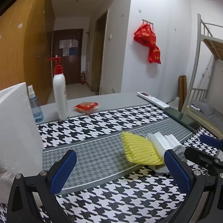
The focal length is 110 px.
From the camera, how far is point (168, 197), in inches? I'd say 4.7 inches.
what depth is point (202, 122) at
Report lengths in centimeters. About 94.8 centimeters.
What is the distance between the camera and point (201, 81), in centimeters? I'd say 149.2 centimeters.
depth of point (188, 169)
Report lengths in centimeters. About 5.9 centimeters from the camera.
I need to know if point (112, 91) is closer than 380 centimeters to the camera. Yes.
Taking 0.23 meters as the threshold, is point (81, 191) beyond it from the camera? No.
